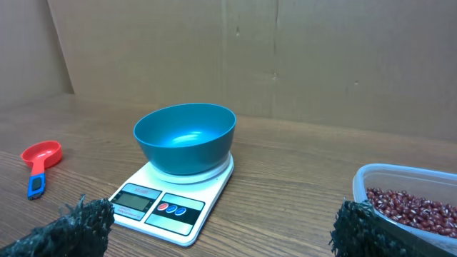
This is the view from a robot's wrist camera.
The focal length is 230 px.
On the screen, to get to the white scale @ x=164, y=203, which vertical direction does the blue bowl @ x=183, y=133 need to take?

down

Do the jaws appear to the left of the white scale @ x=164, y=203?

no

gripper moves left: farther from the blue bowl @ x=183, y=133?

no

